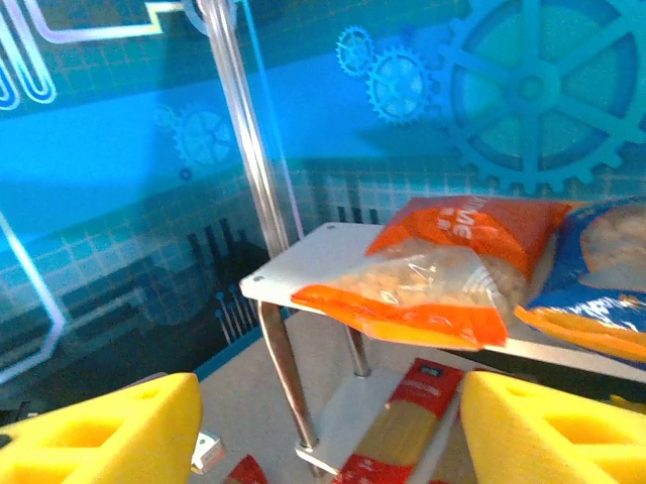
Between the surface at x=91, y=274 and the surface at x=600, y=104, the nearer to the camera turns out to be the surface at x=600, y=104.
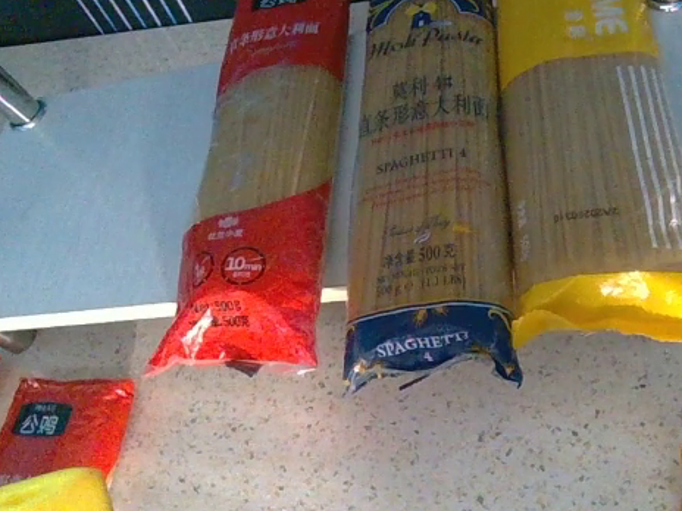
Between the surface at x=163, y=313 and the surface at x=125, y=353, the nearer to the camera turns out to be the surface at x=163, y=313.
